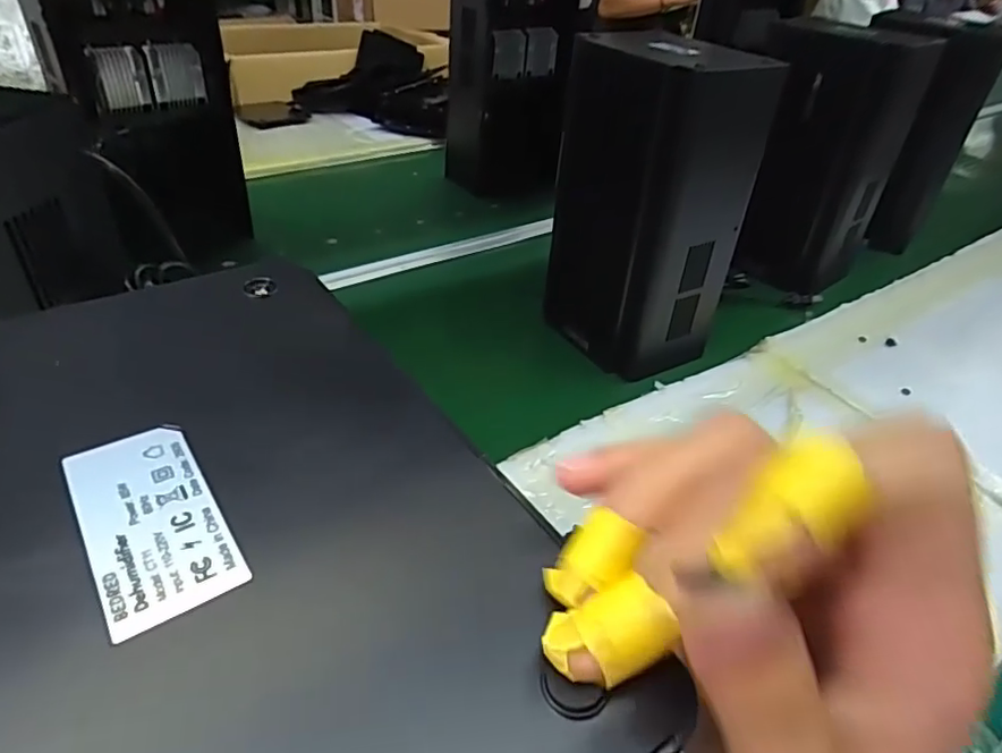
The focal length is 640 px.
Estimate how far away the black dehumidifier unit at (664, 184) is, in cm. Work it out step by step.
Opposite edges: (690, 39), (605, 371)
Real size ≈ 40.0 cm
Size in pixels = √((690 − 605)² + (371 − 39)²) = 343 px
Depth = focal length × real size ÷ size in pixels = 640 × 40.0 ÷ 343 = 74.6 cm
